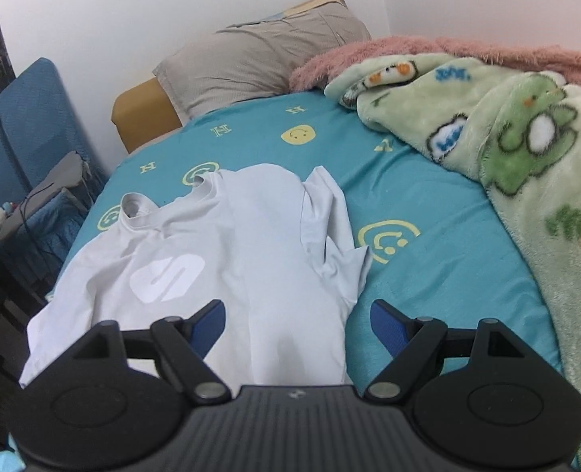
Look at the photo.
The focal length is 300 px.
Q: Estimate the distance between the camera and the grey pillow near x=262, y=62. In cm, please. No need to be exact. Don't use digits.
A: seventy-six centimetres
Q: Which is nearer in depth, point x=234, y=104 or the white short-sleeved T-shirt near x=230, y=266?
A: the white short-sleeved T-shirt near x=230, y=266
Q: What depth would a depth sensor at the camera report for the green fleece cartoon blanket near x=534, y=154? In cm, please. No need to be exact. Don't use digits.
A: twenty-four centimetres
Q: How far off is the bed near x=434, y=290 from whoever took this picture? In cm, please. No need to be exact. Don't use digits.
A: twenty-five centimetres
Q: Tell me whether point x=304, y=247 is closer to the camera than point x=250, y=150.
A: yes
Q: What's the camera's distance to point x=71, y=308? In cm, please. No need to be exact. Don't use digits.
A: thirty centimetres
